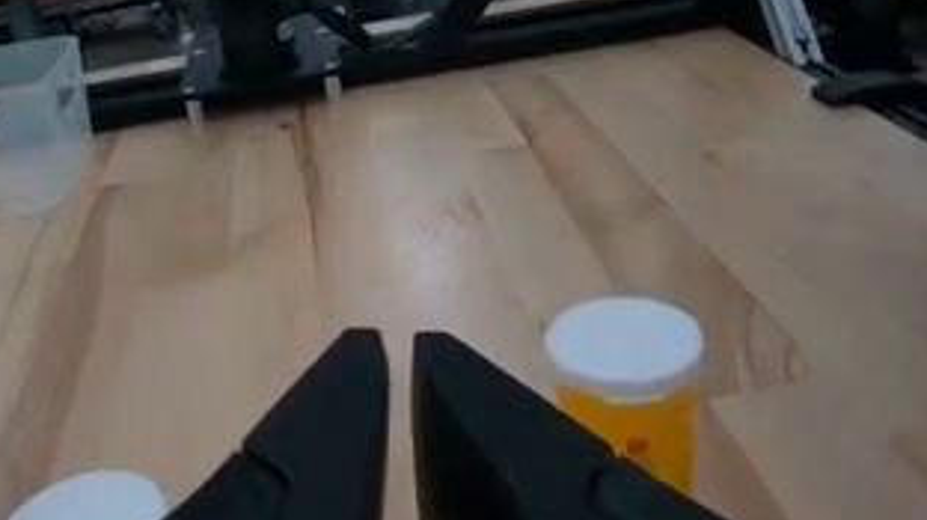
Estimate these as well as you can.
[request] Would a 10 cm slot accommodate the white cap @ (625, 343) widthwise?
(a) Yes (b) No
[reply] a
